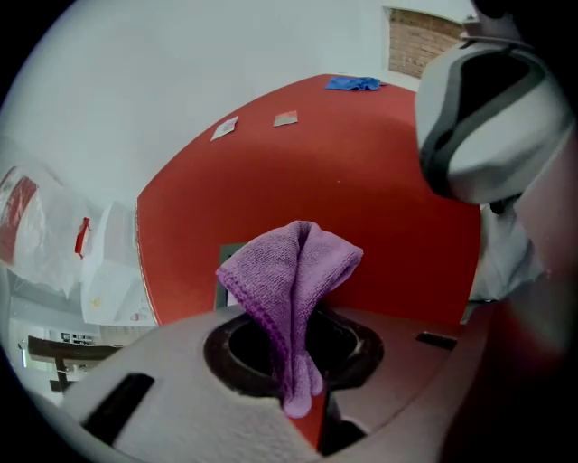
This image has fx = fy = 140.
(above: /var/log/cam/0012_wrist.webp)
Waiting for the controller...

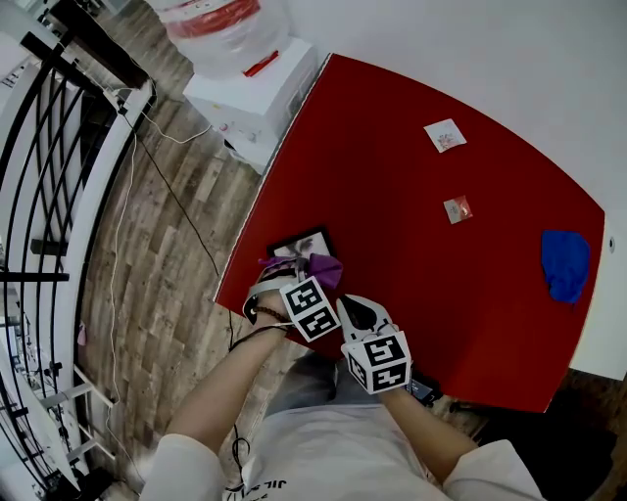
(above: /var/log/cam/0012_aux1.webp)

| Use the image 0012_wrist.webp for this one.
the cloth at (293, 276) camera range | 9.1 centimetres. |
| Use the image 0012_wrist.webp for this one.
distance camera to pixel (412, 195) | 15.2 centimetres. |
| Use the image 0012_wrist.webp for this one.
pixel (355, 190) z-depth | 17.3 centimetres. |
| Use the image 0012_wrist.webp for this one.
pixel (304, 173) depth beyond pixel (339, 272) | 11.1 centimetres. |
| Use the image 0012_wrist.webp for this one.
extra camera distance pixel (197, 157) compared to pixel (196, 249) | 13.3 centimetres. |
